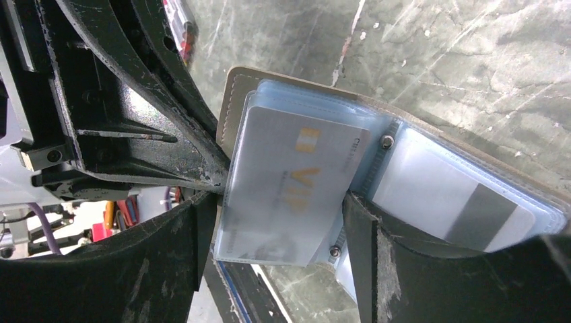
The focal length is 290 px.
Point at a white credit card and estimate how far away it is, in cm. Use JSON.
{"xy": [298, 151], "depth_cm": 12.2}
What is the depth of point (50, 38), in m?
0.121
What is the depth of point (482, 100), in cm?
11.0
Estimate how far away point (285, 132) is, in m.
0.118
